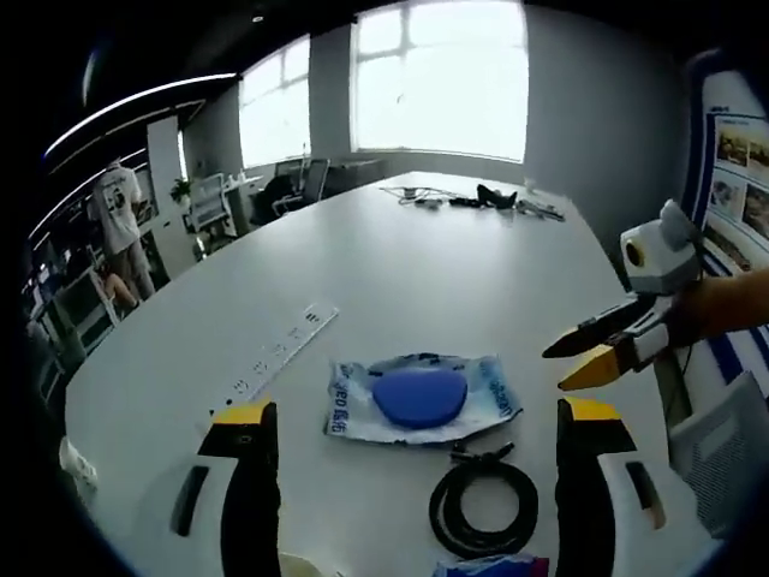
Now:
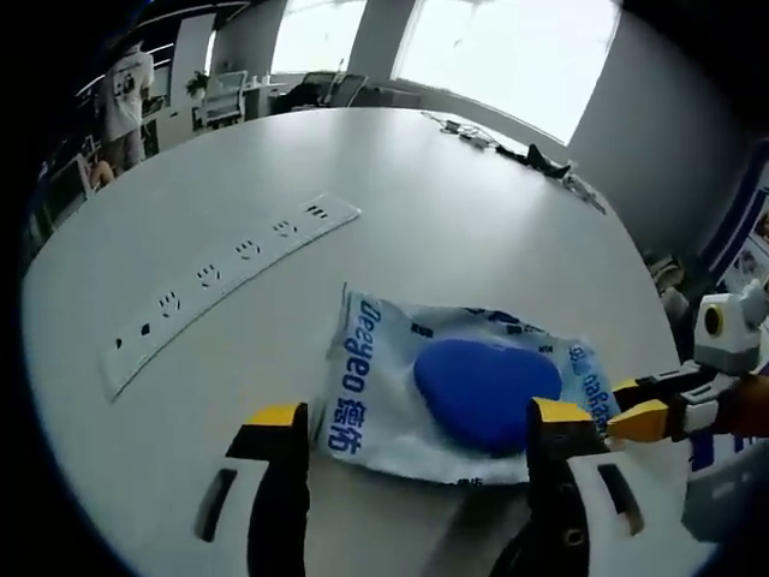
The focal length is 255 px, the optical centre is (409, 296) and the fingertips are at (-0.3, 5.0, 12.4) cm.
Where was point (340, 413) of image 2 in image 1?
[336, 416]
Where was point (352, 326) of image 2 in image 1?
[337, 377]
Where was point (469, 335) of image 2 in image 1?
[404, 370]
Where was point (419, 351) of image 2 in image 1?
[374, 384]
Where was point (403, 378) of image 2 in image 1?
[366, 399]
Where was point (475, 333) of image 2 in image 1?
[408, 368]
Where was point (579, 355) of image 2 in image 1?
[488, 365]
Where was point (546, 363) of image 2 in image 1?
[457, 376]
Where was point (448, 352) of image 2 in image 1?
[391, 381]
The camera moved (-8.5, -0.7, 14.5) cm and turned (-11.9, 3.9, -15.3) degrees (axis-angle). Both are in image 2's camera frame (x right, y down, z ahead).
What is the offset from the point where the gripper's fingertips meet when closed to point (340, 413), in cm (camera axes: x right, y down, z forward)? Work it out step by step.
In image 1: (336, 416)
Lens distortion: too large to triangulate
Depth by eye ~ 11.1 cm
Right of the camera ~ -3.3 cm
Down from the camera ~ 5.7 cm
Offset = (right, down, depth) - fingertips = (-3.3, 5.7, 11.1) - (-0.3, 5.0, 12.4) = (-3.0, 0.7, -1.3) cm
If I closed now, would that point be between the fingertips? maybe
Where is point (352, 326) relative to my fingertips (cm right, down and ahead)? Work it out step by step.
In image 1: (337, 377)
Lens distortion: too large to triangulate
Depth by eye ~ 13.7 cm
Right of the camera = (x - centre x) * depth / focal length = (352 - 409) * 13.7 / 255 = -3.1 cm
Down from the camera = (y - centre y) * depth / focal length = (326 - 296) * 13.7 / 255 = 1.6 cm
Offset = (right, down, depth) - fingertips = (-3.1, 1.6, 13.7) - (-0.3, 5.0, 12.4) = (-2.8, -3.4, 1.3) cm
If I closed now, would that point be between the fingertips? no
